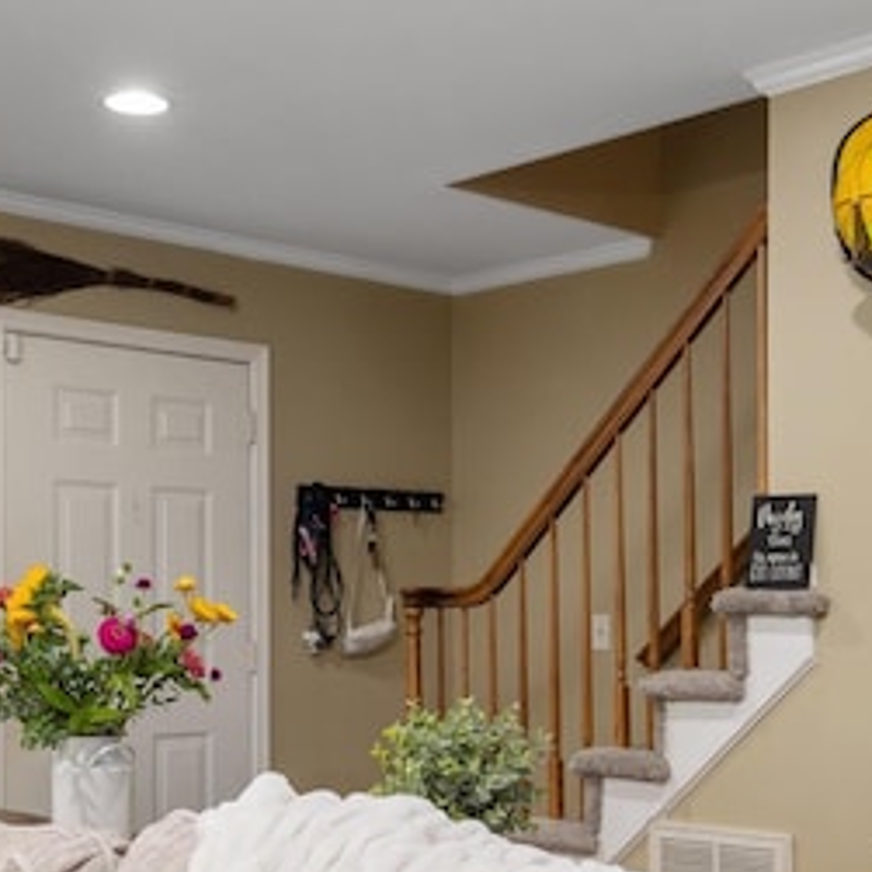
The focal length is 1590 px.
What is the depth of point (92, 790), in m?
2.715
